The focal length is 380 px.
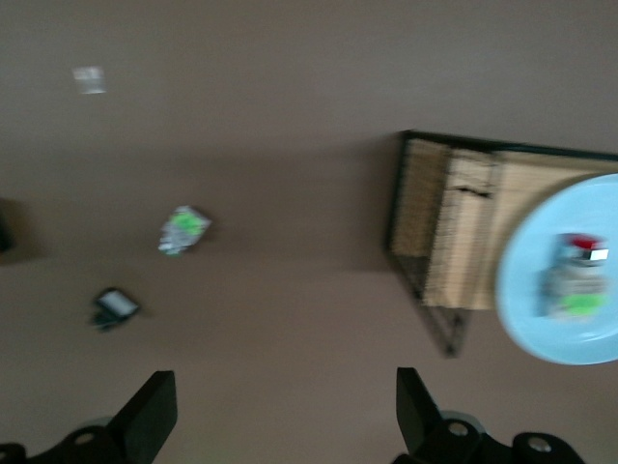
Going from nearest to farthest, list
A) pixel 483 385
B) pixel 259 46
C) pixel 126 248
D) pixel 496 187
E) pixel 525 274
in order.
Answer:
pixel 496 187 < pixel 525 274 < pixel 259 46 < pixel 126 248 < pixel 483 385

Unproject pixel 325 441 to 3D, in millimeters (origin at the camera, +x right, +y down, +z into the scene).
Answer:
(23, 336, 610)

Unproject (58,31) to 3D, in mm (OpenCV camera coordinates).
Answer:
(-291, -235, 427)

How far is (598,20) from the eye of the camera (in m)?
0.426

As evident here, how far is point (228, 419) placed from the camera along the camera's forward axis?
596 millimetres

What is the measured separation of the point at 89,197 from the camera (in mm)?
485

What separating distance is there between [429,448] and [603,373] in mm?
654

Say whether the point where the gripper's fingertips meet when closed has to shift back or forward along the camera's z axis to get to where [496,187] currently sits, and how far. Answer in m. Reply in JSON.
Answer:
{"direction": "forward", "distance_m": 0.160}

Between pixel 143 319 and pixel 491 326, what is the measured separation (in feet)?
1.666

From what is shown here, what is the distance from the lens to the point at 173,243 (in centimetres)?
48.0

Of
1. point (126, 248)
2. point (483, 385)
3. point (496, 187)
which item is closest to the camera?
point (496, 187)

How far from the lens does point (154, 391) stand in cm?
13.1

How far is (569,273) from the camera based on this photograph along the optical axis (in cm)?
34.2

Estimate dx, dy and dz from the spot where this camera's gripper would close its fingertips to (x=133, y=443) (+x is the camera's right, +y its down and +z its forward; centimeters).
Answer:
(-4.5, 0.2, -5.0)

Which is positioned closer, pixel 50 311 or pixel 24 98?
pixel 24 98

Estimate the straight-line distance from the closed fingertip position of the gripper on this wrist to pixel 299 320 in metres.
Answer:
0.382

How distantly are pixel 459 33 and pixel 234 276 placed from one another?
413 mm

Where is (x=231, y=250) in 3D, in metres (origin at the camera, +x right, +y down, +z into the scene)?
(-0.110, 0.020, 0.509)

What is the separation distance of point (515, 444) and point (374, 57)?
0.428 metres

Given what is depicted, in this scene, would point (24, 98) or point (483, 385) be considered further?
point (483, 385)

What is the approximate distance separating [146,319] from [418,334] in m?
0.398

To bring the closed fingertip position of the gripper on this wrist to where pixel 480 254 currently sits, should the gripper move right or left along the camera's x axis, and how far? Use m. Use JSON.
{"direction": "right", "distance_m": 0.167}

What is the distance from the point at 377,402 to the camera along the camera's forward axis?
23.08 inches

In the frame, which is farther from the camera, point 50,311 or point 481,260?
point 50,311

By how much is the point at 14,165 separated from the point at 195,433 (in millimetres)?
471

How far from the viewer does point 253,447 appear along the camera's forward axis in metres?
0.614

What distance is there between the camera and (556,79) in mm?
445
